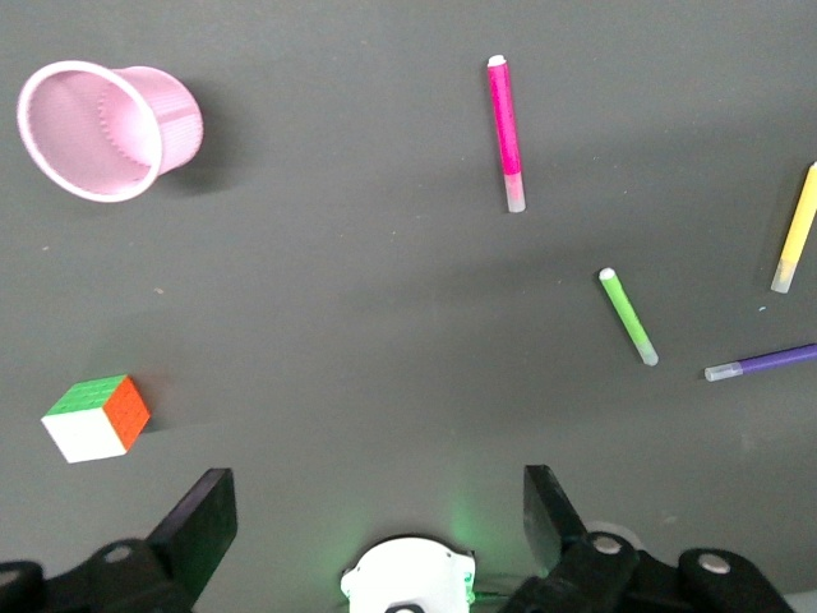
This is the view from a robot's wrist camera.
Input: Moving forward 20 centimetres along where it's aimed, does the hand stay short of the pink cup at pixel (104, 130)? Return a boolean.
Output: true
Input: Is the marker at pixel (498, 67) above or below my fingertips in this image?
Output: above
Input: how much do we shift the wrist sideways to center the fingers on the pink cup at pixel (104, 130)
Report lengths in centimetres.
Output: left by 23.3 centimetres
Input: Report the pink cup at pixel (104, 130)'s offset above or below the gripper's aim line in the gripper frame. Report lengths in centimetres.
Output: up by 18.4 centimetres
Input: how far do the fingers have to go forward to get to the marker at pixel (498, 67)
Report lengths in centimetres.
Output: around 25.2 centimetres
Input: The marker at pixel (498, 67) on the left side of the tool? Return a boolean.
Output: false
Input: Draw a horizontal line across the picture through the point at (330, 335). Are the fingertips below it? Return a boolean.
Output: true
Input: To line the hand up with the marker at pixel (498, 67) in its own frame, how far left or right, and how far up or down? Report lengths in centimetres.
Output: right by 7.9 centimetres; up by 23.7 centimetres
